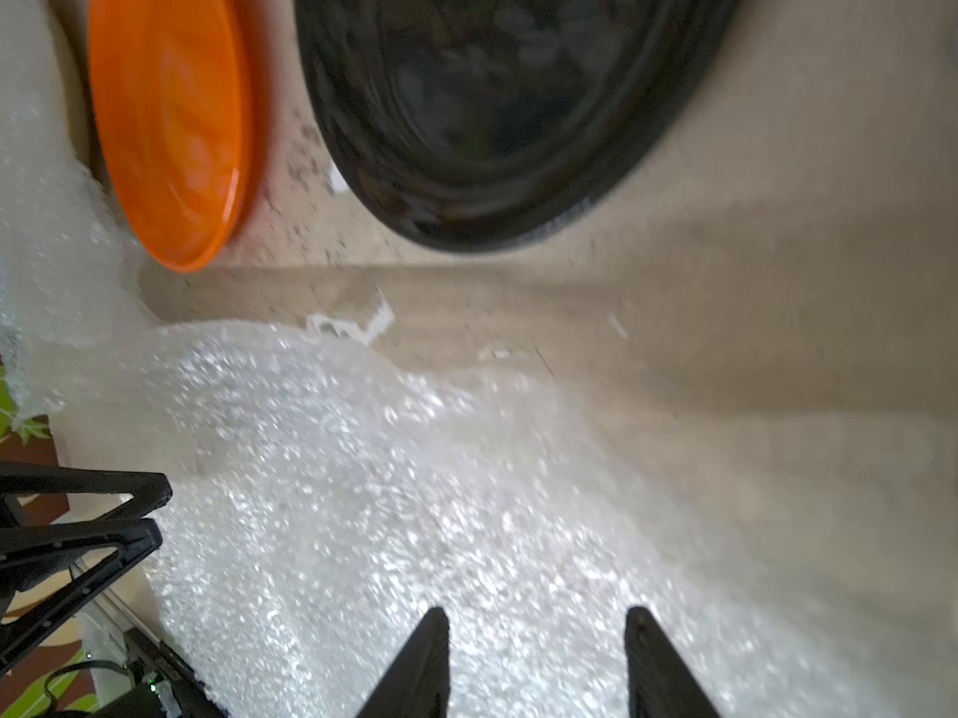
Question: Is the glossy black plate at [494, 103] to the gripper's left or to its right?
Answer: left

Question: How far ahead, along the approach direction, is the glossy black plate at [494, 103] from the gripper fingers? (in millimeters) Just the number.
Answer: 92

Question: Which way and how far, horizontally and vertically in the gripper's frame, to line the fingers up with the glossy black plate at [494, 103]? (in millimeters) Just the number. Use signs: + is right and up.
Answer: (-13, 99)

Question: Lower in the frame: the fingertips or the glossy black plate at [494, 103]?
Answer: the fingertips

